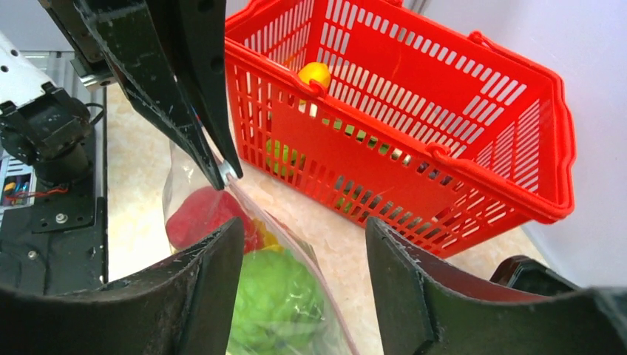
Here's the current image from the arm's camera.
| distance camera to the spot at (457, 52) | 0.537 m |
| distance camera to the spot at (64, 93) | 0.382 m |
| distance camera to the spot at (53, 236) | 0.424 m |
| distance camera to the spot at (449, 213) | 0.407 m |
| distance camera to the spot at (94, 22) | 0.110 m |
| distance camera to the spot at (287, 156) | 0.497 m |
